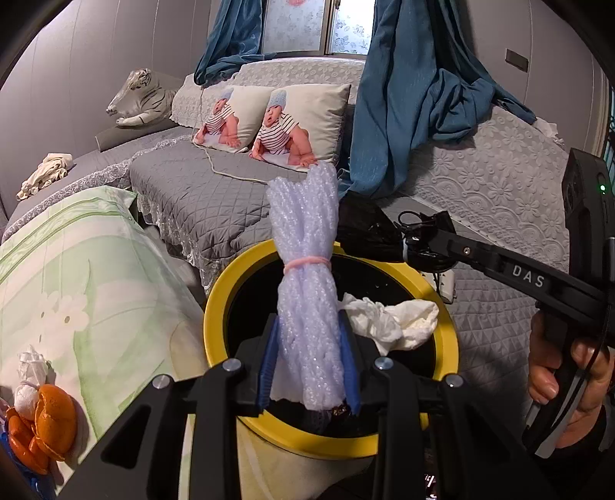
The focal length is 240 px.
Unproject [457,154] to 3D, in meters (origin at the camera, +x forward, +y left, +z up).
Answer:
(0.631, -0.511, 0.367)

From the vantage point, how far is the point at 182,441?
52mm

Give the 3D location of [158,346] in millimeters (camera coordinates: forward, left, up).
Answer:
(166, 130, -74)

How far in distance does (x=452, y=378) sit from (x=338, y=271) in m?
0.28

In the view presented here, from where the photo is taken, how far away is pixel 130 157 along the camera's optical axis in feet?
3.14

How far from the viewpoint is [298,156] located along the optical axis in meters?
0.81

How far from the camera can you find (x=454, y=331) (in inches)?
9.06

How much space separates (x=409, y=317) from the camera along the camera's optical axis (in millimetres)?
125

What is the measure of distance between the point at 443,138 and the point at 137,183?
4.212 feet

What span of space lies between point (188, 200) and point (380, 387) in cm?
66.9

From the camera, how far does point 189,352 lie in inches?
7.17

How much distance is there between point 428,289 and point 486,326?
0.23m

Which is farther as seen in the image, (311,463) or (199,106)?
(199,106)

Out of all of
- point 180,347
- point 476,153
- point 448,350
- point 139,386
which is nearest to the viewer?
point 139,386

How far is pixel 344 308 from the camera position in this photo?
0.403 feet

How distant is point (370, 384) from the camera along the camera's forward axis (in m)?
0.07

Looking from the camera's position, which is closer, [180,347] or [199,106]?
[180,347]

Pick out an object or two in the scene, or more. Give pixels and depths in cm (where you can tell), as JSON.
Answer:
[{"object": "toy tiger", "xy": [142, 96], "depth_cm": 120.6}, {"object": "green floral pillow", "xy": [77, 277]}, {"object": "crumpled white tissue", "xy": [392, 319], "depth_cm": 11.9}, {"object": "white tissue ball", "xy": [29, 381]}, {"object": "yellow-rimmed bin", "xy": [215, 308], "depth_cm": 21.0}]
